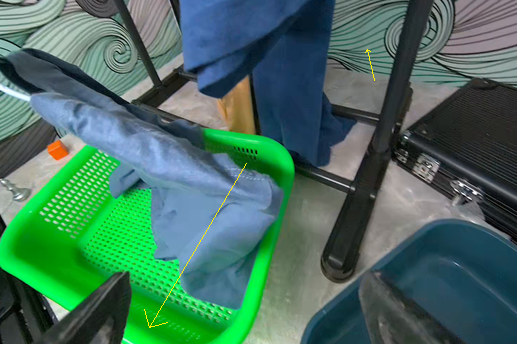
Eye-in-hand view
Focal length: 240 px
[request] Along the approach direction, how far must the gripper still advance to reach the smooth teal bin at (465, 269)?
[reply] 13.4 cm.
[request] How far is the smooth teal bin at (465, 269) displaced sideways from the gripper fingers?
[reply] Right 26.6 cm.
